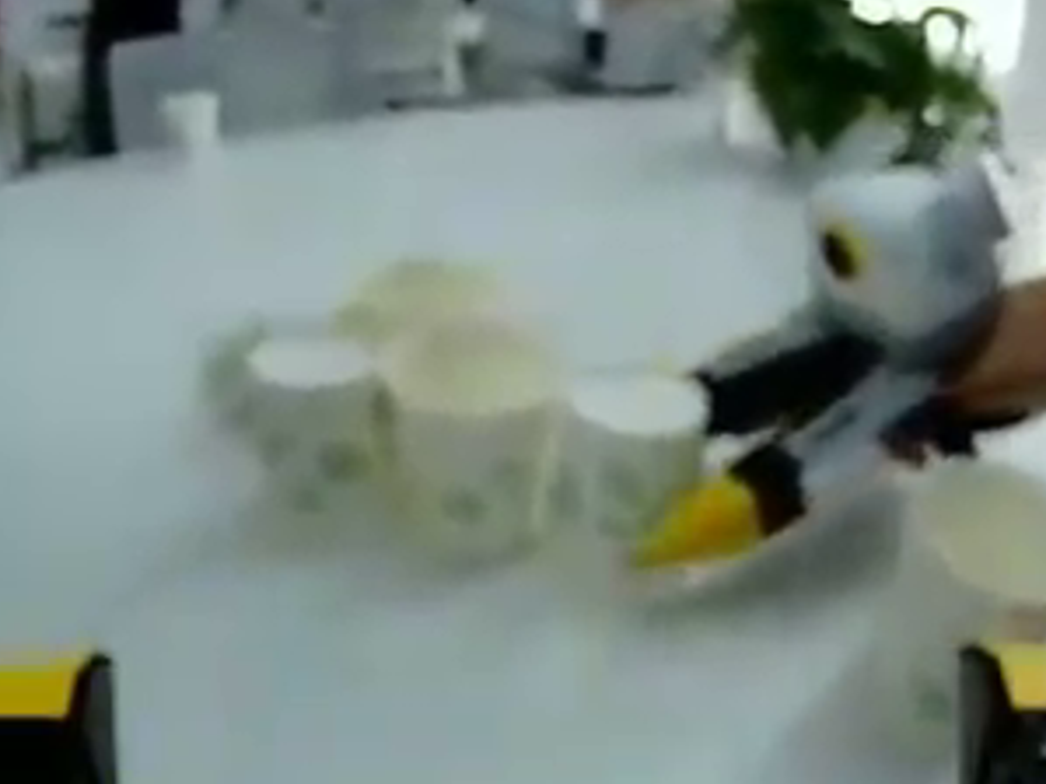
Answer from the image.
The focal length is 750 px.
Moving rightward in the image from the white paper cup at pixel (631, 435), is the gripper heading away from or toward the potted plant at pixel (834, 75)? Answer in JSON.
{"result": "toward"}
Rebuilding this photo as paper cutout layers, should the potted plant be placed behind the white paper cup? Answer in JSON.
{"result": "yes"}
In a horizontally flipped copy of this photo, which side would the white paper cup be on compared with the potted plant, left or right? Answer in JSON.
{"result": "right"}
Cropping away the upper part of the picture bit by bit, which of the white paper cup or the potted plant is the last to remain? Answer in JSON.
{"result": "the white paper cup"}
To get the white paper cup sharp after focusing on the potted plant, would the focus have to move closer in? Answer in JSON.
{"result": "yes"}
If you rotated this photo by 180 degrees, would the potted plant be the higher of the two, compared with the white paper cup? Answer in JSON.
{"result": "no"}
